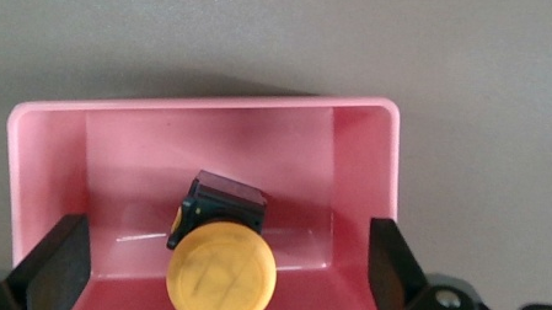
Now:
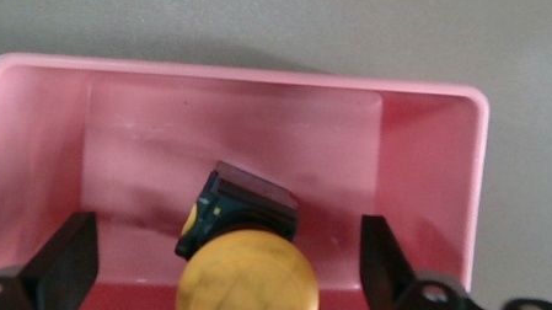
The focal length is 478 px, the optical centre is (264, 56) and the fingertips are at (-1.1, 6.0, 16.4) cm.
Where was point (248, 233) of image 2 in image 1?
[218, 224]
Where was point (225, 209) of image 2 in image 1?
[204, 209]
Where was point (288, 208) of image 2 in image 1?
[257, 204]
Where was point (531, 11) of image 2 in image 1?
[453, 23]
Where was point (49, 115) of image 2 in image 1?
[59, 144]
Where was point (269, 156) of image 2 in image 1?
[243, 163]
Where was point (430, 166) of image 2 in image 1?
[366, 161]
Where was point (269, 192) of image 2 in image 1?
[242, 192]
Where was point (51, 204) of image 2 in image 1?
[65, 211]
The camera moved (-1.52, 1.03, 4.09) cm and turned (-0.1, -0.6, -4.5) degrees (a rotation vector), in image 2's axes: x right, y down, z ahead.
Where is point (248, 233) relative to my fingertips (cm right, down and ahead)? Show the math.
Same point in image 1: (218, 224)
Lens distortion: small
Corrected for the turn = (218, 224) rotated by (0.1, 0.6, 4.5) degrees = (210, 219)
Shift in x = 210 − 248 = -38 px
Pixels from centre = 210 − 264 = -54 px
Depth = (focal length × move right − pixels from centre × move ahead) / shift = (478 × (-1.52) − (-54) × 4.09) / (-38) = (-726.56 − (-220.86)) / (-38) = -505.7 / (-38) = 13.3 cm
Right of the camera = (x − centre x) × depth / focal length = (248 − 264) × 13.3 / 478 = -0.4 cm
Down from the camera = (y − centre y) × depth / focal length = (233 − 56) × 13.3 / 478 = 4.9 cm
From the fingertips = (right, down, depth) − fingertips = (-0.4, 4.9, 13.3) − (-1.1, 6.0, 16.4) = (0.7, -1.1, -3.1) cm
Between the fingers? maybe
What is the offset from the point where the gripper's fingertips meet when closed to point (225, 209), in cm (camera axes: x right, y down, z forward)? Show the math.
Same point in image 1: (204, 209)
Lens distortion: small
Corrected for the turn = (204, 209) rotated by (0.1, 0.6, 4.5) degrees = (197, 203)
Shift in x = 197 − 225 = -28 px
Pixels from centre = 197 − 264 = -67 px
Depth = (focal length × move right − pixels from centre × move ahead) / shift = (478 × (-1.52) − (-67) × 4.09) / (-28) = (-726.56 − (-274.03)) / (-28) = -452.53 / (-28) = 16.2 cm
Right of the camera = (x − centre x) × depth / focal length = (225 − 264) × 16.2 / 478 = -1.3 cm
Down from the camera = (y − centre y) × depth / focal length = (209 − 56) × 16.2 / 478 = 5.2 cm
From the fingertips = (right, down, depth) − fingertips = (-1.3, 5.2, 16.2) − (-1.1, 6.0, 16.4) = (-0.2, -0.8, -0.2) cm
Between the fingers? yes
